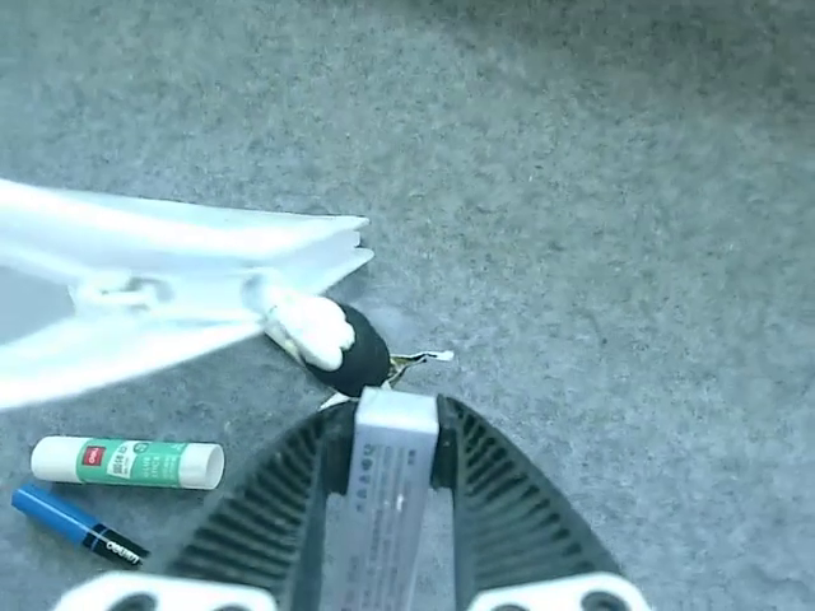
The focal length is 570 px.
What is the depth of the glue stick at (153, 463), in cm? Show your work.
True size ~ 8.5 cm
Opposite edges: (31, 458), (223, 467)
Apparent size = sqrt((223 - 31)**2 + (467 - 458)**2) = 192 px
Distance = focal length * true size / apparent size = 570 * 8.5 / 192 = 25.2 cm
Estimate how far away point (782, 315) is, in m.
0.264
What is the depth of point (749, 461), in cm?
24.8
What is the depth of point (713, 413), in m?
0.254
